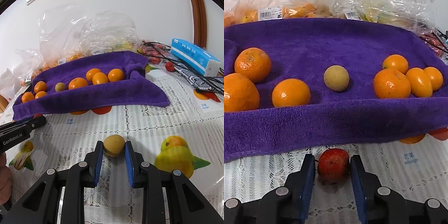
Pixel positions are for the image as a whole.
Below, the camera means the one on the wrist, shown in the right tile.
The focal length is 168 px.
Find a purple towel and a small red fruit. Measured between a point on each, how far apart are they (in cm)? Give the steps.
Purple towel: pixel (308, 124), depth ≈ 11.7 cm
Small red fruit: pixel (333, 164), depth ≈ 10.8 cm
Difference in the image plane ≈ 3.2 cm
Depth difference = 11.7 - 10.8 = 0.9 cm
Straight-line distance = sqrt(difference in the image plane^2 + depth difference^2) = sqrt(3.2^2 + 0.9^2) = 3.3 cm
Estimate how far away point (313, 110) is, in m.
0.11
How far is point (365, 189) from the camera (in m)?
0.08
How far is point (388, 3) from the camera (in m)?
0.25
